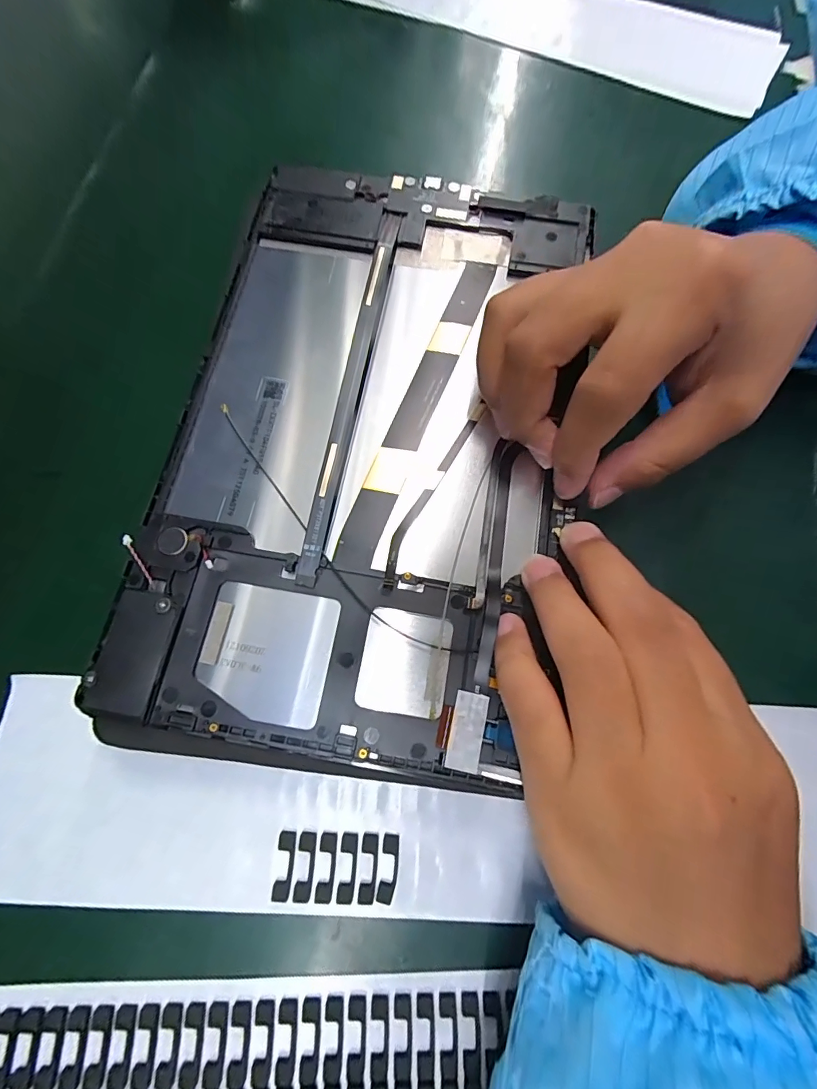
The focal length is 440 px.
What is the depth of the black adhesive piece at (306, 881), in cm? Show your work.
Opposite edges: (309, 831), (300, 903)
Real size ~ 2.4 cm
Apparent size = sqrt((309 - 300)**2 + (903 - 831)**2) = 73 px
Distance from the camera = focal length * real size / apparent size = 440 * 2.4 / 73 = 14.5 cm
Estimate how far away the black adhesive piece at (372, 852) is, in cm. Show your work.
Opposite edges: (370, 832), (365, 905)
Real size ~ 2.4 cm
Apparent size = sqrt((370 - 365)**2 + (905 - 832)**2) = 73 px
Distance from the camera = focal length * real size / apparent size = 440 * 2.4 / 73 = 14.5 cm
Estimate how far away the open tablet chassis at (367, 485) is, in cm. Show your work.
Opposite edges: (410, 175), (297, 770)
Real size ~ 22.8 cm
Apparent size = sqrt((410 - 297)**2 + (770 - 175)**2) = 606 px
Distance from the camera = focal length * real size / apparent size = 440 * 22.8 / 606 = 16.6 cm
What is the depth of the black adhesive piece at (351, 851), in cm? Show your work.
Opposite edges: (351, 832), (344, 904)
Real size ~ 2.4 cm
Apparent size = sqrt((351 - 344)**2 + (904 - 832)**2) = 72 px
Distance from the camera = focal length * real size / apparent size = 440 * 2.4 / 72 = 14.7 cm
